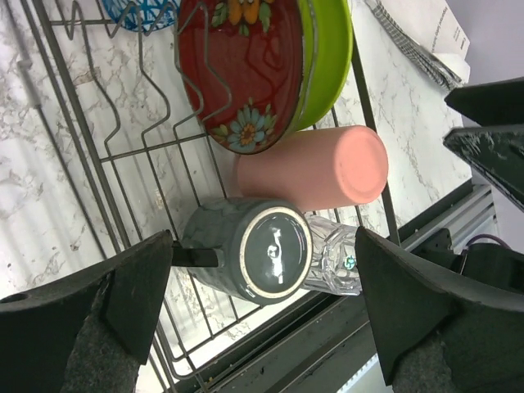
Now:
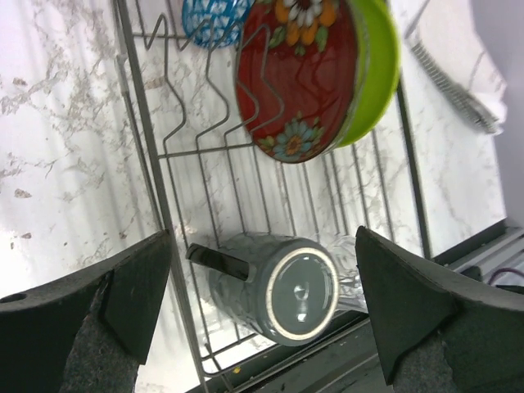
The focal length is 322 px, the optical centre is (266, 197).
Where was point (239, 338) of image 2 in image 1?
[212, 334]
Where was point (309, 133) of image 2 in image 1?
[262, 122]
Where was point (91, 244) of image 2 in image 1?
[39, 261]
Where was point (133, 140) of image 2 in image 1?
[72, 143]
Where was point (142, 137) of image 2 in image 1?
[81, 139]
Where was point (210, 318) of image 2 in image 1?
[180, 316]
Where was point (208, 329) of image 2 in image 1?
[179, 328]
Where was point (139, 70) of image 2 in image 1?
[65, 64]
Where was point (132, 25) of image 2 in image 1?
[48, 11]
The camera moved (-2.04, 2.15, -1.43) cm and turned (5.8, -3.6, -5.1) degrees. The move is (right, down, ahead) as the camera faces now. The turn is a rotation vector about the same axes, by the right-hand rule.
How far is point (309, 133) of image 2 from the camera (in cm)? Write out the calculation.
Match in image 1: (262, 122)
Lens distortion: small
With the camera's turn undone = (262, 122) rotated by (-5.8, 3.6, 5.1) degrees = (287, 156)
Parallax in y = 156 - 133 = 23 px
Pixels from centre = 156 - 197 = -41 px
Depth = (focal length · move down - pixels from centre · move ahead) / parallax = (322 · 2.15 - (-41) · (-1.43)) / 23 = (692.3 - 58.63) / 23 = 633.67 / 23 = 27.6 cm
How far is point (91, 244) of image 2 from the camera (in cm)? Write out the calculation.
Match in image 1: (39, 261)
Lens distortion: small
With the camera's turn undone = (39, 261) rotated by (-5.8, 3.6, 5.1) degrees = (57, 273)
Parallax in x = 57 - 91 = -34 px
Pixels from centre = 57 - 266 = -209 px
Depth = (focal length · move right - pixels from centre · move ahead) / parallax = (322 · (-2.04) - (-209) · (-1.43)) / (-34) = (-656.88 - 298.87) / (-34) = -955.75 / (-34) = 28.1 cm
